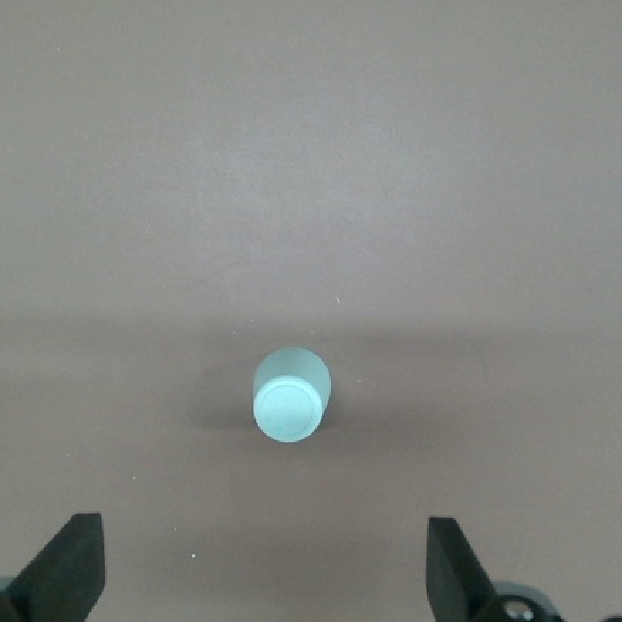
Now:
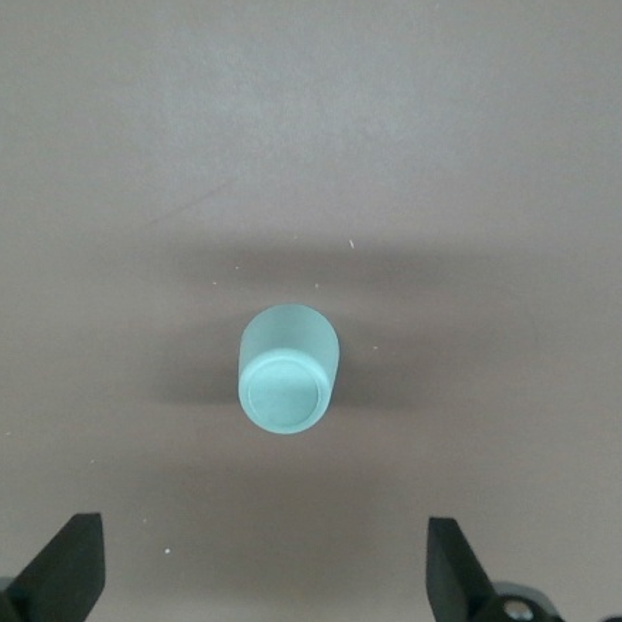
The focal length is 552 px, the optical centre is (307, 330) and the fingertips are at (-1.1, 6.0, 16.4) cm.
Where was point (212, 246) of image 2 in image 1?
[231, 304]
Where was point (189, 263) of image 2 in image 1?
[214, 317]
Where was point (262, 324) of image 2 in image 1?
[270, 362]
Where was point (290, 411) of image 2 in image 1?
[292, 423]
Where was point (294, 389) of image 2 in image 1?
[295, 406]
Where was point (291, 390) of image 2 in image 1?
[293, 407]
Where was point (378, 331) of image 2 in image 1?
[363, 368]
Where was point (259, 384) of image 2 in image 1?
[268, 403]
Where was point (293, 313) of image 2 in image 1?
[295, 352]
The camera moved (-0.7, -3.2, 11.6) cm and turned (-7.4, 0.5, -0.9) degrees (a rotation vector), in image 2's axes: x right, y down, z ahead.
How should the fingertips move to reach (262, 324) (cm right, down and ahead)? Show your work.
Same point in image 1: (270, 362)
Lens distortion: small
Without the rotation = (270, 362) rotated by (7.4, -0.5, 0.9) degrees = (265, 290)
Parallax in y = 290 − 324 = -34 px
Pixels from centre = 290 − 330 = -40 px
Depth = (focal length × move down − pixels from centre × move ahead) ÷ parallax = (552 × (-3.2) − (-40) × 11.6) ÷ (-34) = (-1766.4 − (-464)) ÷ (-34) = -1302.4 ÷ (-34) = 38.3 cm
Right of the camera = (x − centre x) × depth ÷ focal length = (262 − 307) × 38.3 ÷ 552 = -3.1 cm
Down from the camera = (y − centre y) × depth ÷ focal length = (324 − 330) × 38.3 ÷ 552 = -0.4 cm
Offset = (right, down, depth) − fingertips = (-3.1, -0.4, 38.3) − (-1.1, 6.0, 16.4) = (-2.0, -6.4, 21.9) cm
Would the fingertips close on that exact spot? no
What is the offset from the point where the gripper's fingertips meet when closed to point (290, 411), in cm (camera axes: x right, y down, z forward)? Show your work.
Same point in image 1: (292, 423)
Lens distortion: small
Without the rotation = (292, 423) rotated by (7.4, -0.5, 0.9) degrees = (287, 351)
Parallax in y = 351 − 411 = -60 px
Pixels from centre = 351 − 330 = 21 px
Depth = (focal length × move down − pixels from centre × move ahead) ÷ parallax = (552 × (-3.2) − 21 × 11.6) ÷ (-60) = (-1766.4 − 243.6) ÷ (-60) = -2010 ÷ (-60) = 33.5 cm
Right of the camera = (x − centre x) × depth ÷ focal length = (290 − 307) × 33.5 ÷ 552 = -1.0 cm
Down from the camera = (y − centre y) × depth ÷ focal length = (411 − 330) × 33.5 ÷ 552 = 4.9 cm
Offset = (right, down, depth) − fingertips = (-1.0, 4.9, 33.5) − (-1.1, 6.0, 16.4) = (0.1, -1.1, 17.1) cm
Would the fingertips close on that exact spot? no
